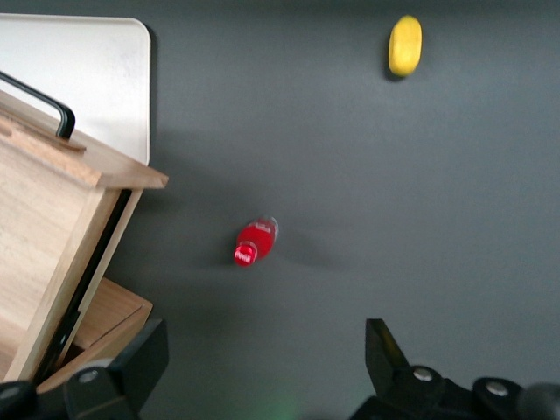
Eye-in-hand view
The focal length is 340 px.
i need the depth for point (x=313, y=39)
No need to be exact.
Answer:
22 inches.
How long would a straight line from point (x=116, y=225) to point (x=313, y=39) be? No need to be exact.
Answer:
17 inches.
Distance from camera to point (x=440, y=236): does it exceed 35 inches?
Answer:
No.
depth from camera for point (x=512, y=319)
No need to be exact.
Answer:
24 inches.
does point (x=297, y=265) sit further than 50 inches away from the lens
Answer:
No.
How far away from the viewer does point (x=346, y=331) sit? No need to be exact.
Answer:
25 inches.
